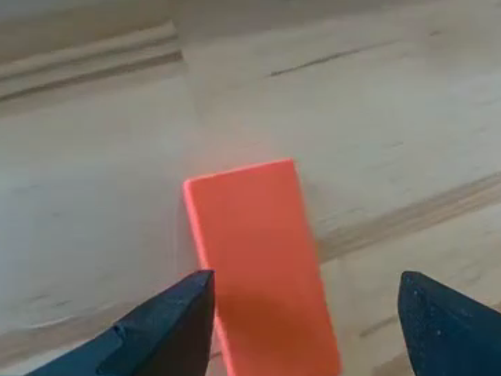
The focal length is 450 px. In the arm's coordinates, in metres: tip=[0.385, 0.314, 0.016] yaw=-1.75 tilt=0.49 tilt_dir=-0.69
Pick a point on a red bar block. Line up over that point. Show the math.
Red bar block: pixel (260, 280)
Spot straight below the gripper: (301, 289)
Gap right in the picture ≈ -0.011 m
Gap up in the picture ≈ 0.002 m
Picture right, in the arm's axes = (cos(yaw), sin(yaw)) = (cos(-1.75), sin(-1.75)) = (-0.178, -0.984)
Picture up, in the arm's axes = (-sin(yaw), cos(yaw)) = (0.984, -0.178)
Move = gap right · picture right + gap up · picture up = -0.011 · (-0.178, -0.984) + 0.002 · (0.984, -0.178) = (0.004, 0.010) m
Goal = tip + move = (0.385, 0.314) + (0.004, 0.010) = (0.389, 0.324) m
Distance to move = √(0.004² + 0.010²) = 0.011 m
Lined up already (within 0.02 m)? 0.011 < 0.02, so yes
